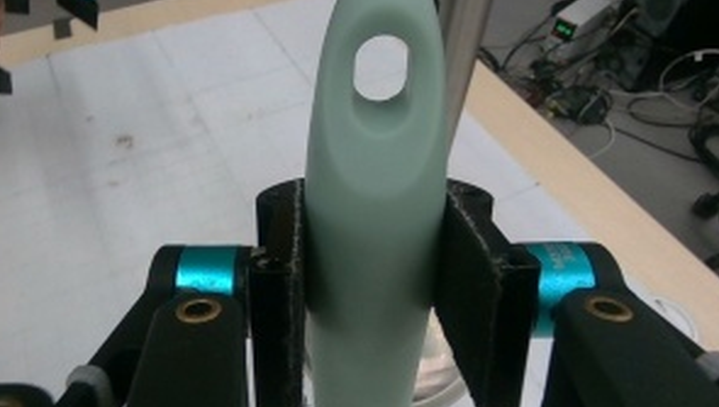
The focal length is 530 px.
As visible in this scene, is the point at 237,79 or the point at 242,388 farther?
the point at 237,79

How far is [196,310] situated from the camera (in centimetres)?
6.5

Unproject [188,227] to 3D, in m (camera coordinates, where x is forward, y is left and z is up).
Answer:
(0.443, 0.146, -0.021)

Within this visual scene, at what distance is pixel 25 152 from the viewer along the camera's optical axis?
1.583 feet

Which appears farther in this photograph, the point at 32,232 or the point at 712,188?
the point at 712,188

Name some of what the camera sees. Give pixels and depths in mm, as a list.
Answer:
- pale green handle (376,181): 82 mm

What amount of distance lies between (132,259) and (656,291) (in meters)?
0.416

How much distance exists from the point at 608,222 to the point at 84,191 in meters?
0.462

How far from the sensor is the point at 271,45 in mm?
618

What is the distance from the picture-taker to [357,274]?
3.51 inches

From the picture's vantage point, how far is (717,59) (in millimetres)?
1534

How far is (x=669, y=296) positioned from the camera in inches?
16.91

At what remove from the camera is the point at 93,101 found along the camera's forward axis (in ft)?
1.752

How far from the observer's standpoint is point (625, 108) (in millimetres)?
1636

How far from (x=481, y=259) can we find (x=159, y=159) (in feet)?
1.522

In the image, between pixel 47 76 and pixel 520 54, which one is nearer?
pixel 47 76

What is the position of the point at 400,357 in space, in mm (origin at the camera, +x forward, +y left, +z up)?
(102, -8, -29)

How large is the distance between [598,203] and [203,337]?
0.486 meters
